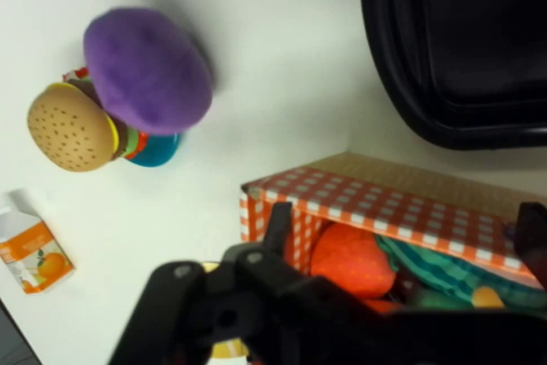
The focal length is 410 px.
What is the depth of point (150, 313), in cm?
9.3
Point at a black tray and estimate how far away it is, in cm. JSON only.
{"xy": [541, 37], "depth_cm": 21.5}
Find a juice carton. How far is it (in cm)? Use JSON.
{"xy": [33, 252], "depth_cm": 47.0}
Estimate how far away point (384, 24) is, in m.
0.218
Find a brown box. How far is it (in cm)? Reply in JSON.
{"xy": [377, 201], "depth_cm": 20.3}
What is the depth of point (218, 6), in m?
0.282
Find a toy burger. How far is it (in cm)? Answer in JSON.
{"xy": [71, 127], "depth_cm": 29.2}
